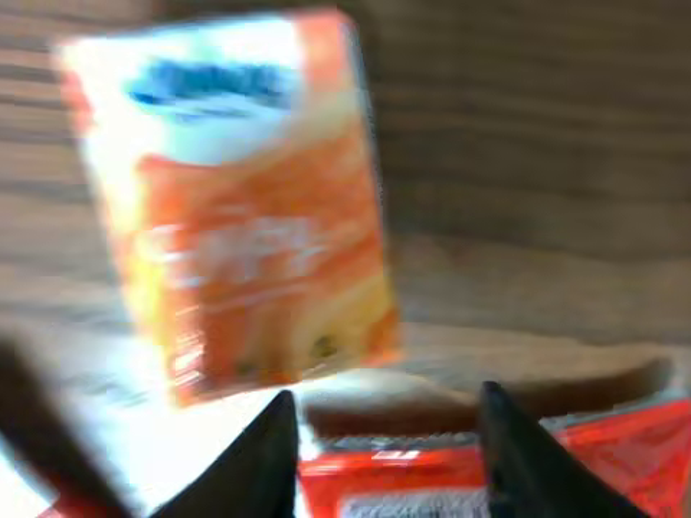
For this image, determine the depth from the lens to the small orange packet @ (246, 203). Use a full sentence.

Relative to the camera, the small orange packet @ (246, 203) sits at a depth of 0.096 m.

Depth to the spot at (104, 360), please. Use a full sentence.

Looking through the camera, the spot at (104, 360) is about 0.124 m away.

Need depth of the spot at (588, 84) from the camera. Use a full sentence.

The z-distance from the camera to the spot at (588, 84) is 0.118 m.

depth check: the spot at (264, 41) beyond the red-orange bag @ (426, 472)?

Nope

